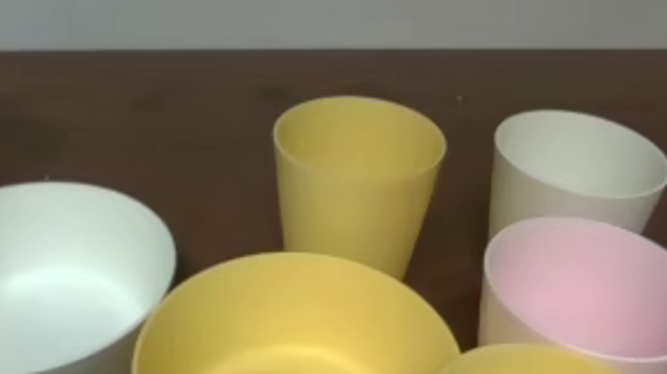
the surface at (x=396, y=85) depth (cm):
59
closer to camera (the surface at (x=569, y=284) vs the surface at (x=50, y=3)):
surface at (x=569, y=284)
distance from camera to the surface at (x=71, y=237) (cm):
36
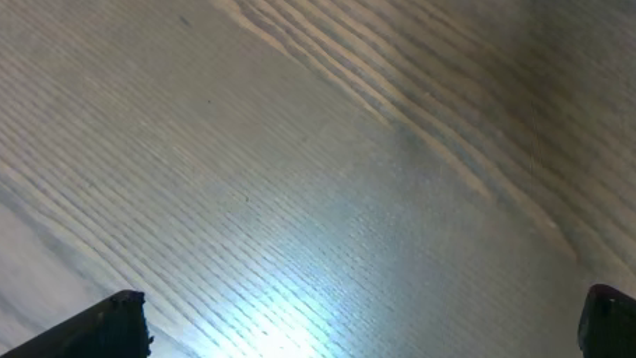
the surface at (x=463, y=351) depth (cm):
27
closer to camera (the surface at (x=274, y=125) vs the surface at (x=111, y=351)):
surface at (x=111, y=351)
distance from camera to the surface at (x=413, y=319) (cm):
28
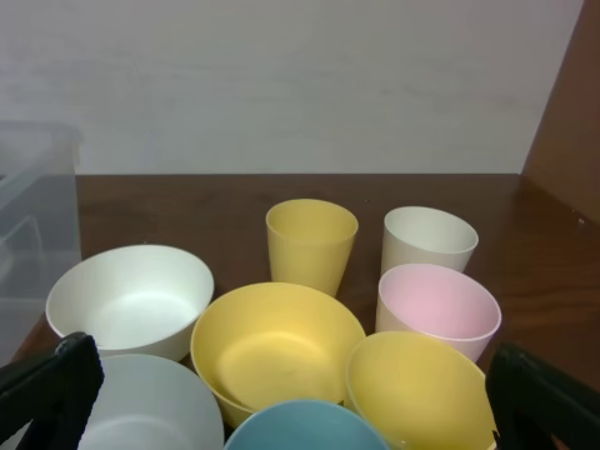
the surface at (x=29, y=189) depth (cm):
28
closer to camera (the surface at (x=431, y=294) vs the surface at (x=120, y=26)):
surface at (x=431, y=294)
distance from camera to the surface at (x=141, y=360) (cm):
25
